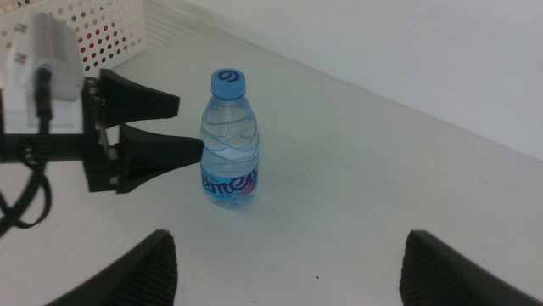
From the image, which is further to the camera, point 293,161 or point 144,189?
point 293,161

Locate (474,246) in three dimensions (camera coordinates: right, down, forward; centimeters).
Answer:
(22.9, 10.5, 43.5)

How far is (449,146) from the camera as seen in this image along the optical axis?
1.815ft

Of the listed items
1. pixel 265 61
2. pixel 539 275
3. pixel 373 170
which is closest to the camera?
pixel 539 275

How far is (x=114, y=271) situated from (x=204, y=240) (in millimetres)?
346

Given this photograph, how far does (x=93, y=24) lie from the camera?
1.850 feet

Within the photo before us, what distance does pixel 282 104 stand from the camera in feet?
1.99

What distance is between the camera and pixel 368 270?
0.41m

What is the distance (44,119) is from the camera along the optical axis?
26.4cm

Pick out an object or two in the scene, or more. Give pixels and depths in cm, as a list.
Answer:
- bottle [230,140]: 38.4 cm

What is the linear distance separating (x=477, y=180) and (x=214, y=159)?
1.145 ft

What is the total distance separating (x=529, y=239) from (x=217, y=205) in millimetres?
365

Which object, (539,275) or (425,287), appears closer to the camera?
(425,287)

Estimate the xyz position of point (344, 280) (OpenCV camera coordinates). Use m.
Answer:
(0.076, 0.132, 0.398)

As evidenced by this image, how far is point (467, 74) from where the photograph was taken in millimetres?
532

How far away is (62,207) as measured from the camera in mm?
447

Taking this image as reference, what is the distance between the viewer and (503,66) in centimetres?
49.9

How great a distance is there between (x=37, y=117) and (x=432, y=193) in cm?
43.4
